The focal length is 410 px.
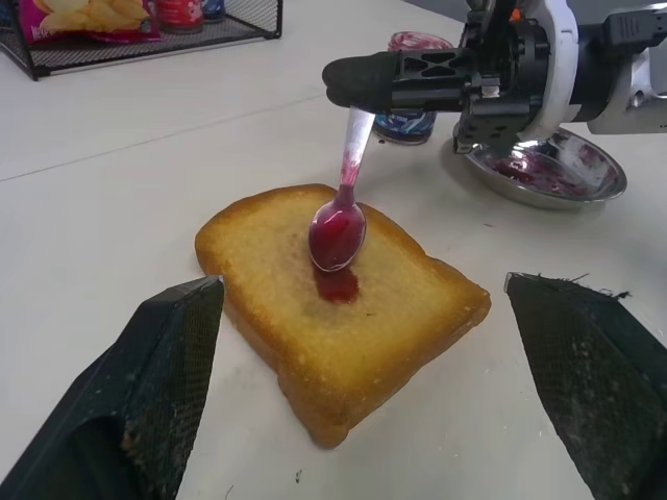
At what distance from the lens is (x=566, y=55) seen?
0.624 ft

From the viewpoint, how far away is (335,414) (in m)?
0.155

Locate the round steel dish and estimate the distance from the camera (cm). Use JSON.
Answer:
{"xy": [549, 171], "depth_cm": 35.8}

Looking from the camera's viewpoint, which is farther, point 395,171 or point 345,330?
point 395,171

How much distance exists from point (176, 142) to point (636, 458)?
332 millimetres

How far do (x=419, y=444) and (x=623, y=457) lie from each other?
12.0cm

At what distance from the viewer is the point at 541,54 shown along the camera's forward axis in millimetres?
196

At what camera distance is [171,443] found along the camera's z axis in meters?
0.069

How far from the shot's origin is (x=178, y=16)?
0.497 metres

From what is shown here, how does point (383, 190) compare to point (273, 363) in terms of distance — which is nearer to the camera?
point (273, 363)

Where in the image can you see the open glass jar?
(412, 115)

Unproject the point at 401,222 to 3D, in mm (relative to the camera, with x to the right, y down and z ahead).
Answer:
(47, -19, 282)

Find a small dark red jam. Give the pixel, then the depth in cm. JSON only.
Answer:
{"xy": [337, 285], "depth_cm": 19.9}

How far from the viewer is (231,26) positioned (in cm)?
56.3

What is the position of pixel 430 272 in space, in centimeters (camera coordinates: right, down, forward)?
(5.0, 1.1, 21.3)

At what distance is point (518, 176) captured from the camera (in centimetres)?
34.3

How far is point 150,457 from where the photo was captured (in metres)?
0.062

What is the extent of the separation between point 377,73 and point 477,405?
174 millimetres

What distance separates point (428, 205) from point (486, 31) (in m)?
0.124

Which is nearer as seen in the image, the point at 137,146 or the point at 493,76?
the point at 493,76
